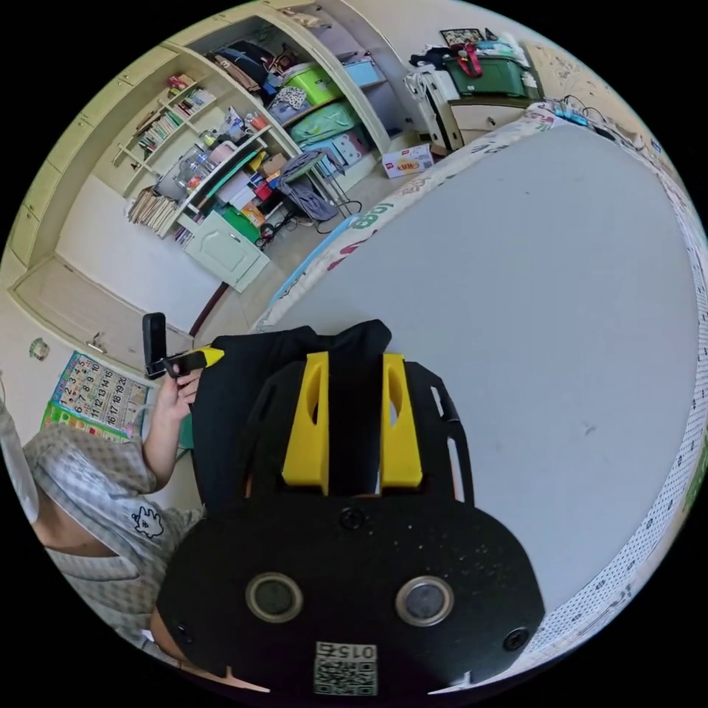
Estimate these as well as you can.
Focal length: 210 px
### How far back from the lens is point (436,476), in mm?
It's roughly 59 millimetres from the lens.

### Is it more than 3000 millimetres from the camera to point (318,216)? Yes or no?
no

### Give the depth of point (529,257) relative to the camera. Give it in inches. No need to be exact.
Close to 7 inches.

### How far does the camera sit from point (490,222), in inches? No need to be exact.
It's 9 inches away.

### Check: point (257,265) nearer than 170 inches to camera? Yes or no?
yes

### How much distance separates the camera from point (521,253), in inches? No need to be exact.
About 7 inches from the camera.

